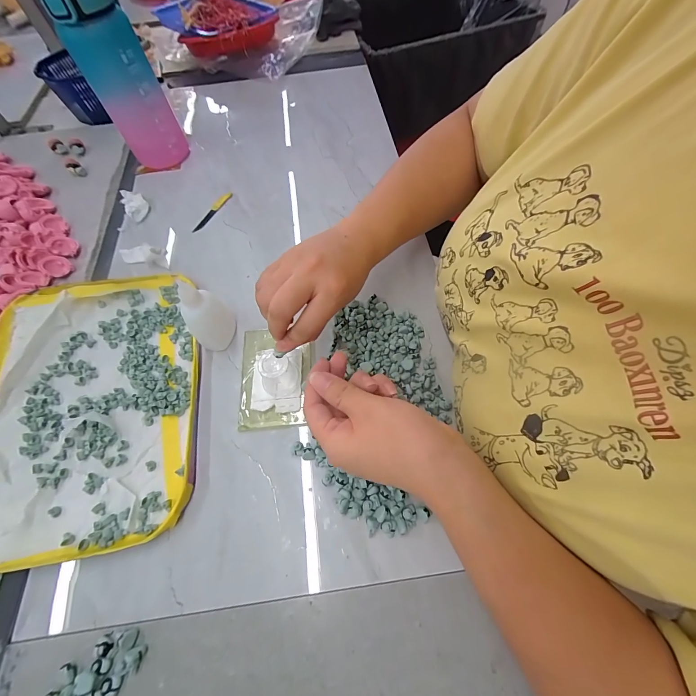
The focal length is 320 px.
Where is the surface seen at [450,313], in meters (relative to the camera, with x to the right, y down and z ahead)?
(0.087, -0.029, 0.270)

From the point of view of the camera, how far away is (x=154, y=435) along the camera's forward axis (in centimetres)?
29.9

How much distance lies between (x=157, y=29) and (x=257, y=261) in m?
0.828

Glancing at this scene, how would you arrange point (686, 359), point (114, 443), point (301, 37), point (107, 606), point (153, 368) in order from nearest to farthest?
point (686, 359), point (107, 606), point (114, 443), point (153, 368), point (301, 37)

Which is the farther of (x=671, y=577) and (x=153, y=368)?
(x=153, y=368)

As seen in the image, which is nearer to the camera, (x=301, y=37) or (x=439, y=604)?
(x=439, y=604)

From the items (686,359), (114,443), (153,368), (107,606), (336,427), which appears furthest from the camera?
(153,368)

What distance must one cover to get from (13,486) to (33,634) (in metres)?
0.114

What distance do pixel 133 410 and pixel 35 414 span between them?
0.295ft

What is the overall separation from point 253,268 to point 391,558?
13.27 inches

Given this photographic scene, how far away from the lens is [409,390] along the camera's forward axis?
0.990ft

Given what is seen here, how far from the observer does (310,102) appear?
21.78 inches

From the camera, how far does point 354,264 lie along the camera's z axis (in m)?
0.261

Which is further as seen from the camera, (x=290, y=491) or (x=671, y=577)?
(x=290, y=491)

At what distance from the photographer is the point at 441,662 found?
0.223 meters

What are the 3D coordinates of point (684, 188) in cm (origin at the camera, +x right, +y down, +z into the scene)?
(15.0, -7.1, 14.3)

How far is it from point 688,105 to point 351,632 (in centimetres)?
36.1

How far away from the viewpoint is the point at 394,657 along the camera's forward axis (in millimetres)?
225

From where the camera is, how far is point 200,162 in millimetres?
507

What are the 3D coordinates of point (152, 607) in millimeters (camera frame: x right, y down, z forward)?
(-148, 197, 243)

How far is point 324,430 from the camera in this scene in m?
0.219

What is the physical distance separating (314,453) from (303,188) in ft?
1.172

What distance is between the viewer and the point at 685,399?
14.1cm
